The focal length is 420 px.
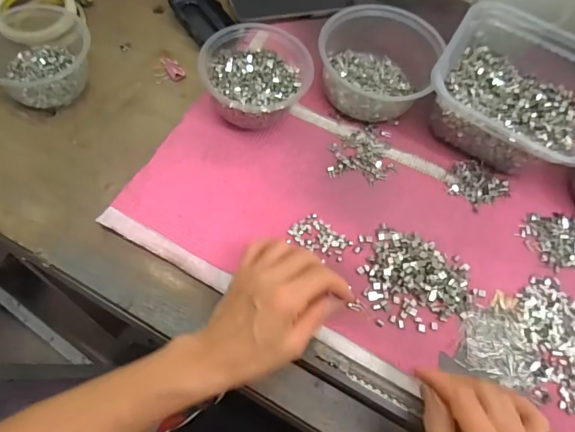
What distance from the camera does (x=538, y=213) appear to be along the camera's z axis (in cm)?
47.8

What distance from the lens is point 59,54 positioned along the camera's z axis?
18.41 inches

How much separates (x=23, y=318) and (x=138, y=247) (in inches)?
25.32

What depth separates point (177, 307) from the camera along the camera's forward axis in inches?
15.12

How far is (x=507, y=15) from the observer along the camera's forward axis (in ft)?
1.663

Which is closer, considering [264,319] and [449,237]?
[264,319]

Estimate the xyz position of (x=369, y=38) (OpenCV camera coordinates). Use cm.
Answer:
(9.8, -21.9, 54.3)

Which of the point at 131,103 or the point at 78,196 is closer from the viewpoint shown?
the point at 78,196

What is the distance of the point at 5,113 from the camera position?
44.2 cm

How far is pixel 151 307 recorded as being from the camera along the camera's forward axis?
14.97 inches

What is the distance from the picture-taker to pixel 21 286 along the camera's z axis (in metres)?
1.006

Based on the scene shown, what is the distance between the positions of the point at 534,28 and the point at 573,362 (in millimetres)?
353

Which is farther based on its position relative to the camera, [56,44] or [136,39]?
[136,39]

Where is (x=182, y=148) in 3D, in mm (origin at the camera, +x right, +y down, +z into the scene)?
(-113, -72, 441)

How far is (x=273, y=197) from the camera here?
440 mm

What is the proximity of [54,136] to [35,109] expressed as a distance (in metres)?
0.042

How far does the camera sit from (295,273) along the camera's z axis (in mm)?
336

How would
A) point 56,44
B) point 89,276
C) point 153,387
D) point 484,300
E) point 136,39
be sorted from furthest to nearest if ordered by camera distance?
1. point 136,39
2. point 56,44
3. point 484,300
4. point 89,276
5. point 153,387

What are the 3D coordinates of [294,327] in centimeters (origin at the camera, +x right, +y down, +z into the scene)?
(0.4, 8.6, 32.9)

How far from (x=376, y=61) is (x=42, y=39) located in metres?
0.395

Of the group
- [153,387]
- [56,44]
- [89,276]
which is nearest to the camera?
[153,387]

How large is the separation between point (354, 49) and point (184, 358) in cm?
40.8

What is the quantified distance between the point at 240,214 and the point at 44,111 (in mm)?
252
